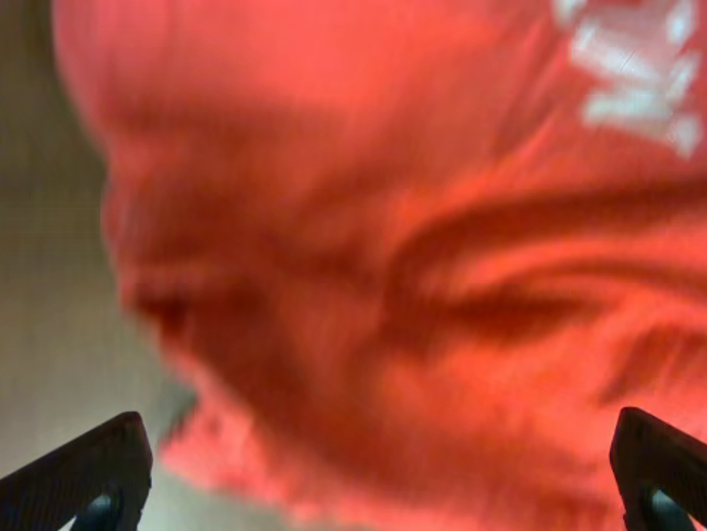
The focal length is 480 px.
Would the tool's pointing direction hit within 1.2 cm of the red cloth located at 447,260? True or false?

False.

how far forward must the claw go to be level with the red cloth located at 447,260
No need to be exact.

The red cloth located at 447,260: 8 cm.

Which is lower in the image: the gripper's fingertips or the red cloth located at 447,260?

The gripper's fingertips are lower in the image.

